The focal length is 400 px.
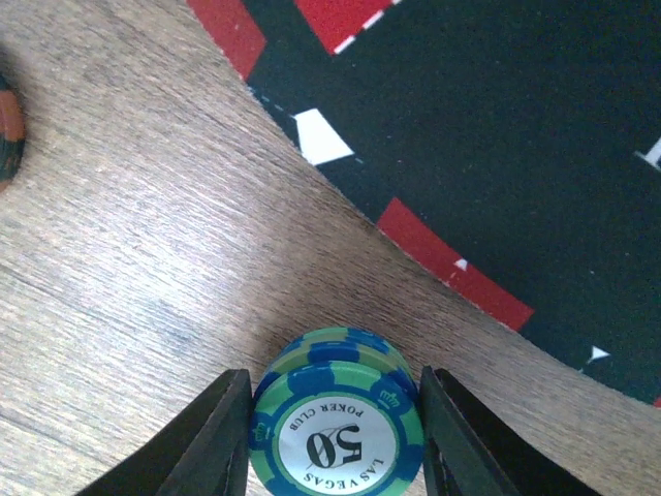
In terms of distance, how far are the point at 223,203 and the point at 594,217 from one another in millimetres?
86

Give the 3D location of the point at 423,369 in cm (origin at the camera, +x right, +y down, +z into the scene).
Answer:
(2.2, 2.8, 9.3)

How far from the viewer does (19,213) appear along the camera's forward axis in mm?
96

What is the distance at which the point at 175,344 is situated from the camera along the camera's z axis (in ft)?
0.339

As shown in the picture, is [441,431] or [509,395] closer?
[441,431]

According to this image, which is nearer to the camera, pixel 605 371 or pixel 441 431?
pixel 441 431

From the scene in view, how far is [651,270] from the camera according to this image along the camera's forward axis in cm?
9.4

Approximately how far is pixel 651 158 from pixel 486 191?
37mm

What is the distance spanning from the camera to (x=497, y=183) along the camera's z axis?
0.091 metres

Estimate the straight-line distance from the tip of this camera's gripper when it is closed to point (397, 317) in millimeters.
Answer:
24

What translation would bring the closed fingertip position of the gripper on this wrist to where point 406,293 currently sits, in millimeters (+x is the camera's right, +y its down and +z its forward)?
(18, -23, 4)

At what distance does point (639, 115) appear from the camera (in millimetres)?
87

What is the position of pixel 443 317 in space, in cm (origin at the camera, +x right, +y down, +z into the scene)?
(2.9, 1.7, 10.0)

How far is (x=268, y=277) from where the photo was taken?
0.099 metres

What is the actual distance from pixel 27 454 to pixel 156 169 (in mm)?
89

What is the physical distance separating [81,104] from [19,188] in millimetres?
26

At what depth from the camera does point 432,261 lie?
0.095 meters

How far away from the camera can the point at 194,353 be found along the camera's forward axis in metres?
0.104

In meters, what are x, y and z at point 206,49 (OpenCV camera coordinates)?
(-0.027, -0.044, 0.088)

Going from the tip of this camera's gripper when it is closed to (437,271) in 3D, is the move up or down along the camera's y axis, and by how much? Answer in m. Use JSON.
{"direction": "up", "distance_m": 0.029}

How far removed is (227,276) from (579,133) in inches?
3.43

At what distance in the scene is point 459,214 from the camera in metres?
0.092

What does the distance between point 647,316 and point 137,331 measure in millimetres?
126

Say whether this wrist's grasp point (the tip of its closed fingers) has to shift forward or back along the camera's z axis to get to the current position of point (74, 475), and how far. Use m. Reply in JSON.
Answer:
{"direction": "forward", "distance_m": 0.017}
